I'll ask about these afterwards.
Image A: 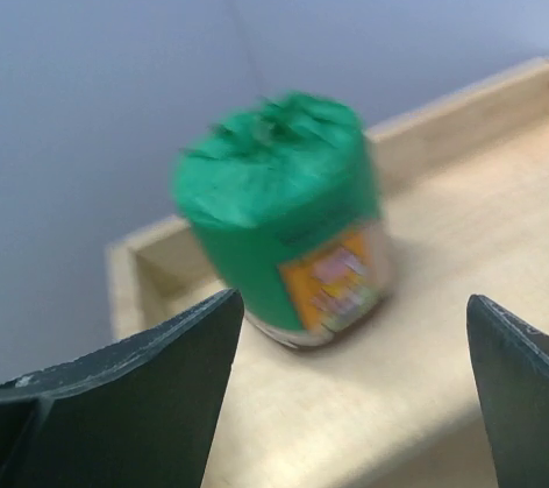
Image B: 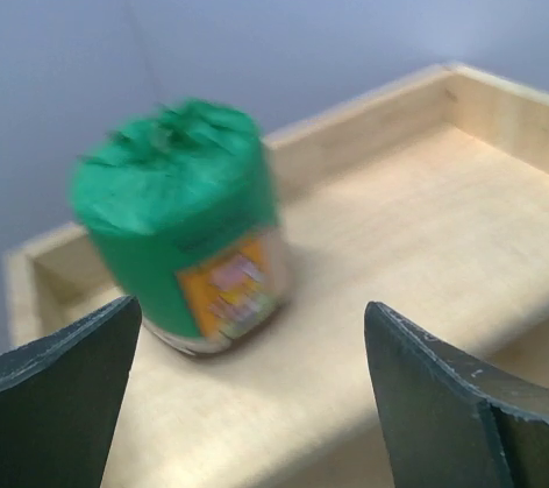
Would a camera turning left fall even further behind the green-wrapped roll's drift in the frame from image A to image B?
No
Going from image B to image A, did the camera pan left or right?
Left
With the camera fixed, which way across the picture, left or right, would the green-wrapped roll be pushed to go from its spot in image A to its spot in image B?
Left
